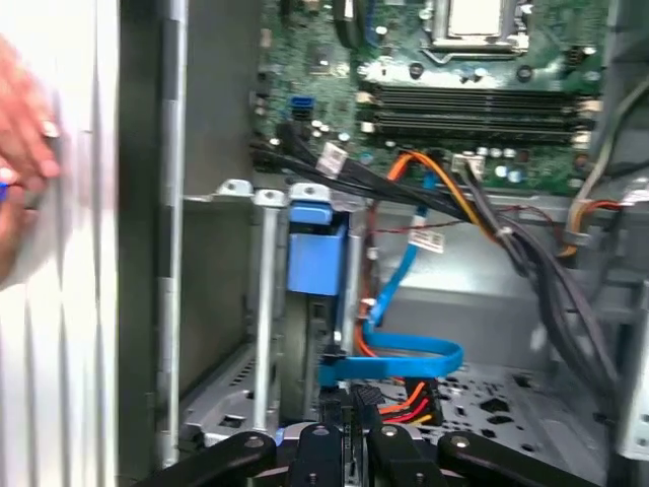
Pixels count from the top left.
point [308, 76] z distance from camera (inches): 12.0
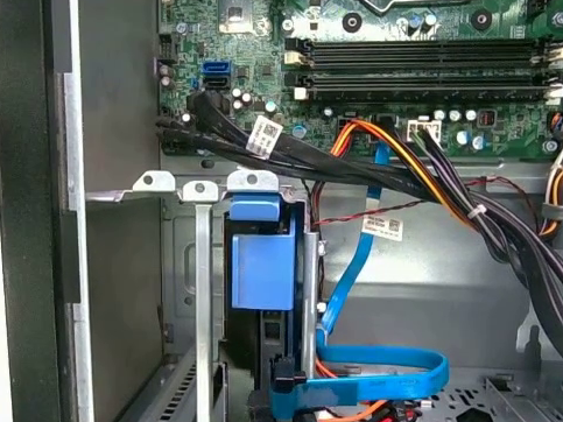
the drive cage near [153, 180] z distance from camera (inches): 6.2
